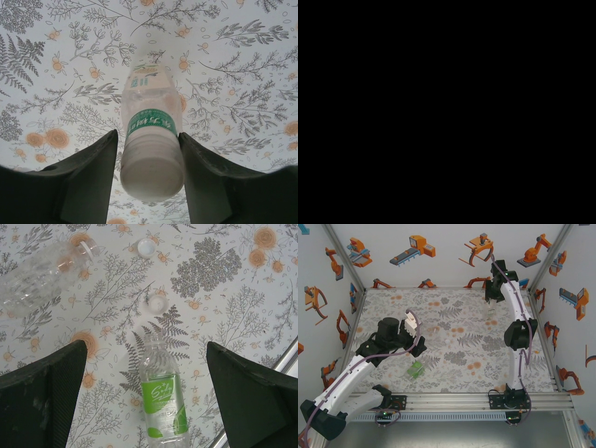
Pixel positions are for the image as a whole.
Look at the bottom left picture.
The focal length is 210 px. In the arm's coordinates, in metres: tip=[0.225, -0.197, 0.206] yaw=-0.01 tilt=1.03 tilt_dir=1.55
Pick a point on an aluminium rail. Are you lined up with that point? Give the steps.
Aluminium rail: pixel (297, 345)
Going straight down, the gripper lands at: (143, 348)
Error right in the picture: about 0.259 m
Error up in the picture: about 0.007 m
Picture right, in the arm's axes = (cos(yaw), sin(yaw)) = (cos(-0.01), sin(-0.01)) = (1.000, -0.010)
Picture up, in the arm's axes = (-sin(yaw), cos(yaw)) = (0.010, 1.000)
Move = error right * picture right + error up * picture up = 0.259 * (1.000, -0.010) + 0.007 * (0.010, 1.000) = (0.259, 0.004) m
Target = tip + move = (0.225, -0.197) + (0.259, 0.004) = (0.484, -0.193) m
Length of the move = sqrt(0.259^2 + 0.004^2) = 0.259 m
Lined up (within 0.02 m)? 0.259 >= 0.02, so no
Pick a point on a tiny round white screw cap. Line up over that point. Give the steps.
Tiny round white screw cap: pixel (156, 302)
Going straight down, the gripper lands at: (143, 348)
Error right in the picture: about 0.021 m
Error up in the picture: about 0.075 m
Picture right, in the arm's axes = (cos(yaw), sin(yaw)) = (cos(-0.01), sin(-0.01)) = (1.000, -0.010)
Picture up, in the arm's axes = (-sin(yaw), cos(yaw)) = (0.010, 1.000)
Move = error right * picture right + error up * picture up = 0.021 * (1.000, -0.010) + 0.075 * (0.010, 1.000) = (0.022, 0.075) m
Target = tip + move = (0.225, -0.197) + (0.022, 0.075) = (0.247, -0.122) m
Length of the move = sqrt(0.022^2 + 0.075^2) = 0.078 m
Lined up to begin with (within 0.02 m)? 0.078 >= 0.02, so no
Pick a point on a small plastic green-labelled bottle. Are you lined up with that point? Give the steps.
Small plastic green-labelled bottle: pixel (162, 402)
Going straight down, the gripper lands at: (143, 348)
Error right in the picture: about 0.024 m
Error up in the picture: about -0.071 m
Picture right, in the arm's axes = (cos(yaw), sin(yaw)) = (cos(-0.01), sin(-0.01)) = (1.000, -0.010)
Picture up, in the arm's axes = (-sin(yaw), cos(yaw)) = (0.010, 1.000)
Move = error right * picture right + error up * picture up = 0.024 * (1.000, -0.010) + (-0.071) * (0.010, 1.000) = (0.023, -0.071) m
Target = tip + move = (0.225, -0.197) + (0.023, -0.071) = (0.248, -0.268) m
Length of the move = sqrt(0.023^2 + (-0.071)^2) = 0.075 m
Lined up (within 0.02 m)? 0.075 >= 0.02, so no
